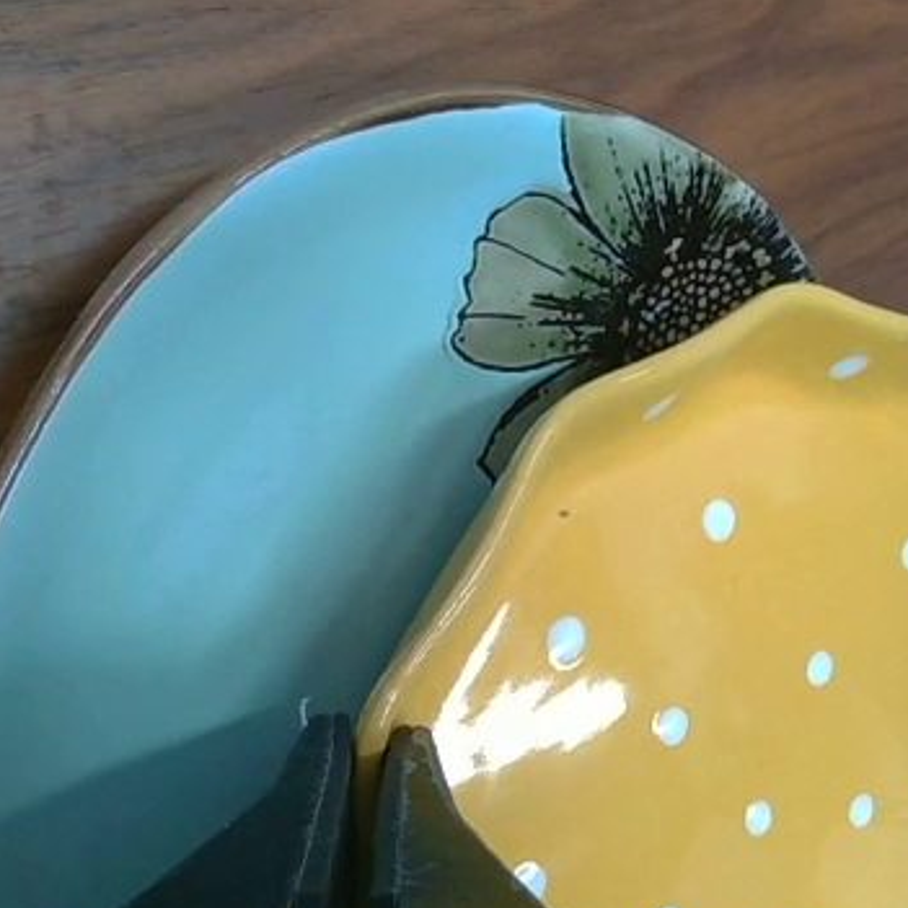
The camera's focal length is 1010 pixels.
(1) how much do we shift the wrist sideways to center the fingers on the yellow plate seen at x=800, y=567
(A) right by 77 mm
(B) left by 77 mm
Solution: A
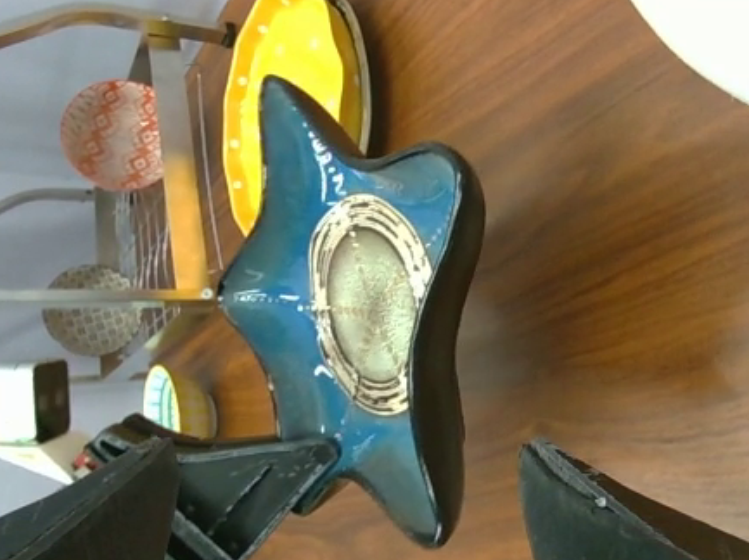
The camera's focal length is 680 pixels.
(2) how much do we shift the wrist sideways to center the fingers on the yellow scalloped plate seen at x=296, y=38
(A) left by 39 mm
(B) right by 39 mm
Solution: A
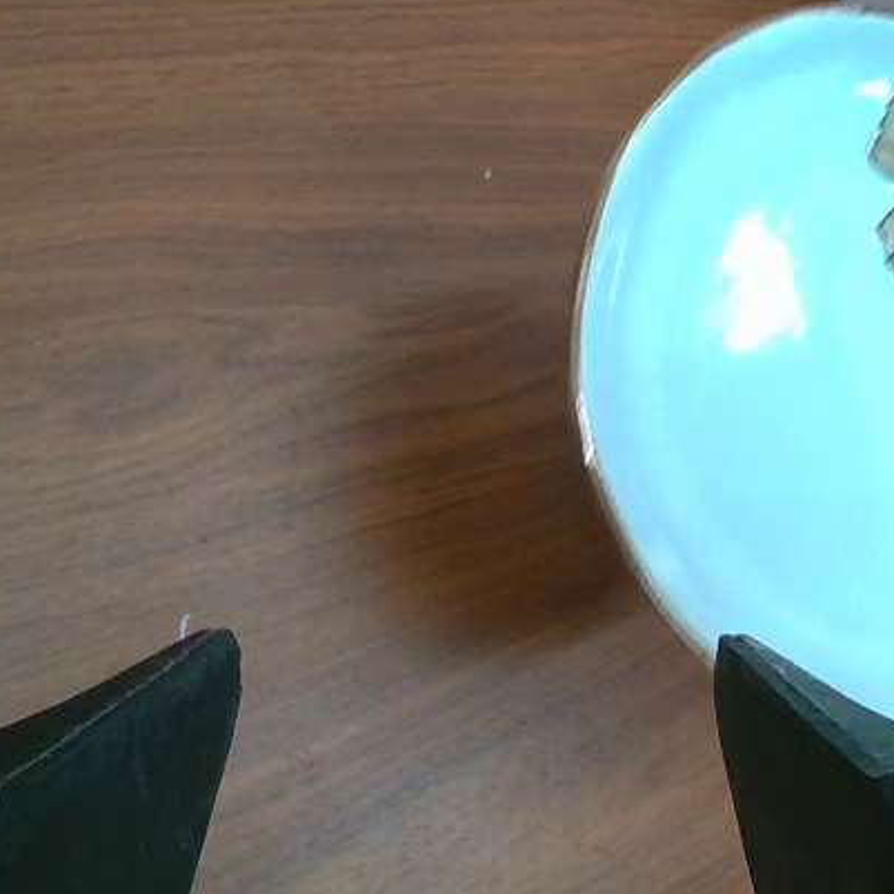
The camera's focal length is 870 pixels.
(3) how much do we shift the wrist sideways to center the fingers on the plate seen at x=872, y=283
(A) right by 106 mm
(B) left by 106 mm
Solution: A
